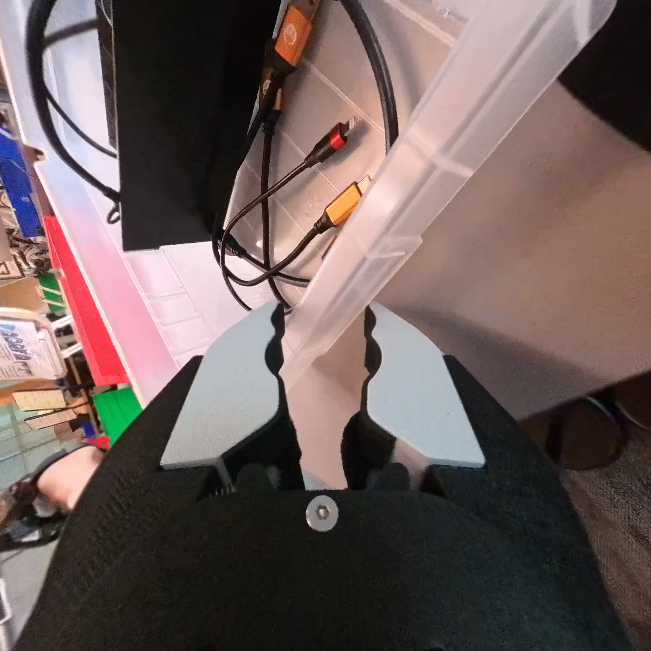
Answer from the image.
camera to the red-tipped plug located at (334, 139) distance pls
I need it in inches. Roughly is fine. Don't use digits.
Five inches
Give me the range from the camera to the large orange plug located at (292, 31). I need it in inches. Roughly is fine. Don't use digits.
Five inches
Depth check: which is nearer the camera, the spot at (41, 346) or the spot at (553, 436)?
The spot at (553, 436)
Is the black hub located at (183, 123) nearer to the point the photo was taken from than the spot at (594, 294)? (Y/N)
N
